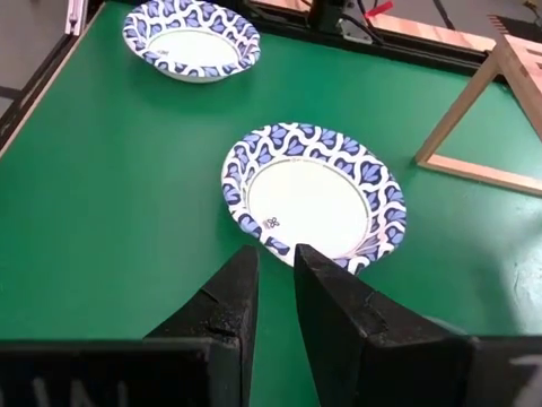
Query: which is nearer, the surface at 190,35 or the surface at 93,155
Result: the surface at 93,155
Query: Which has the larger distance to the camera, the surface at 78,293 or the surface at 430,262?
Result: the surface at 430,262
Query: distance from camera to the surface at 323,189?
Result: 0.409 m
Query: Using depth, how far is the surface at 538,107 from the surface at 323,189?
Result: 0.198 m
Query: Tell me the distance from the viewpoint to the surface at 538,107.
Result: 0.305 m
Query: depth from camera for the surface at 503,318
Result: 0.368 m
Query: Let me check the distance from the surface at 430,262 to the surface at 190,35.
Result: 0.450 m
